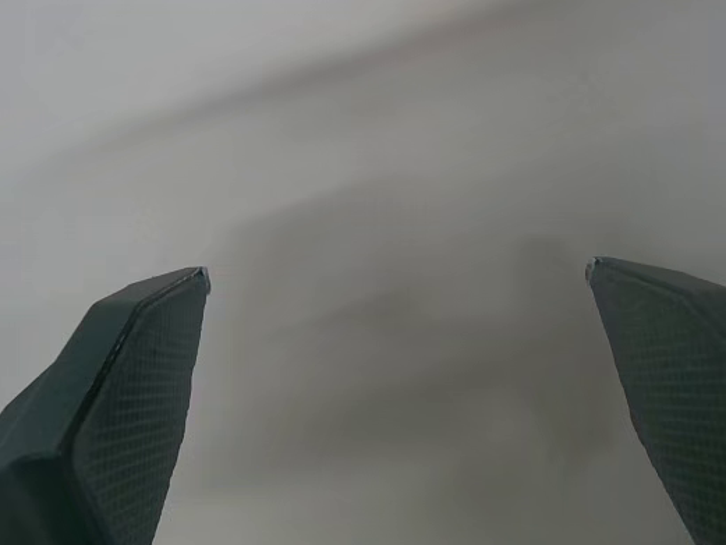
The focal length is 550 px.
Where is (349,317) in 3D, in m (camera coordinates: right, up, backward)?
(-0.003, -0.009, -0.112)

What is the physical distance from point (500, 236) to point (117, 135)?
0.097m

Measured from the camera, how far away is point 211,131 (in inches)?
5.28

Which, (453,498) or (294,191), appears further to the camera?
(294,191)

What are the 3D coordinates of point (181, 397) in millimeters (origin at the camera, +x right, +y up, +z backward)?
(-27, -19, -81)

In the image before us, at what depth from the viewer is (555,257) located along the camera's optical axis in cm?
11.4

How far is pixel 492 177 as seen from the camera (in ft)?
0.406

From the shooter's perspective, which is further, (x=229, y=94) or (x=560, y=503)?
(x=229, y=94)

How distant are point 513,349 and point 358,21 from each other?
0.095 m

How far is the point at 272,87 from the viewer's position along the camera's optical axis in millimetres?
138

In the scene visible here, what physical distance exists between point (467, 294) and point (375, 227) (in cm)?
2.5

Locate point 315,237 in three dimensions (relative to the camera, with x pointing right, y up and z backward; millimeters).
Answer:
(-11, 8, -121)

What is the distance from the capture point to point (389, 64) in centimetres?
13.9

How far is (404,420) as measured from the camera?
3.92 inches

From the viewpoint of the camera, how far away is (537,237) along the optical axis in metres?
0.116

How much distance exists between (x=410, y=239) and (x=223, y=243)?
4.1 centimetres

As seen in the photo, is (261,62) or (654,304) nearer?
(654,304)

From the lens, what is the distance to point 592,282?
9.6cm

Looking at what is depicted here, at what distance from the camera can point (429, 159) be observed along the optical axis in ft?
0.418

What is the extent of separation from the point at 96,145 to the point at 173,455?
91 millimetres
